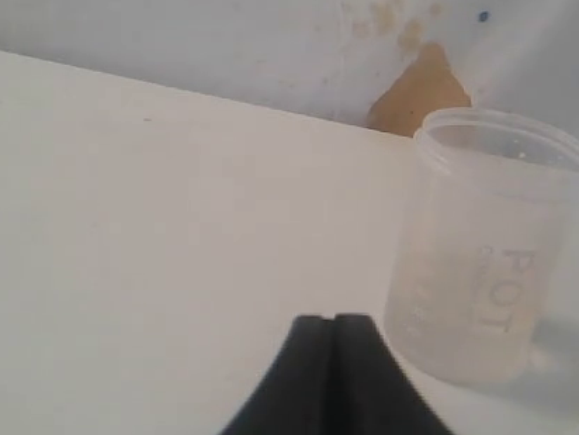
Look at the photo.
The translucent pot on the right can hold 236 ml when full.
1. Estimate how far pixel x=486, y=377 lies from the frosted translucent plastic cup seen at x=489, y=249 in the physical scene. Measure in millimetres. No need to be exact. Number only.
94
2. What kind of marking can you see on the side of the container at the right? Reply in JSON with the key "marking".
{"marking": "raised lettering"}
3. Given pixel x=486, y=377 and pixel x=380, y=225, return the one closer to the camera.
pixel x=486, y=377
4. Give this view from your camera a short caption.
Translucent pot on a pale tabletop
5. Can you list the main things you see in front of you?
I see a translucent plastic pot on a pale surface, a stained white backdrop behind it, and dark gripper tips at the bottom.
6. Is the frosted translucent plastic cup seen at x=489, y=249 more distant from the camera than 860 mm? Yes or no?
No
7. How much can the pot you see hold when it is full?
The pot can hold 236 ml when full.
8. For this photo, is pixel x=300, y=71 or pixel x=69, y=133 closer to the camera?
pixel x=69, y=133
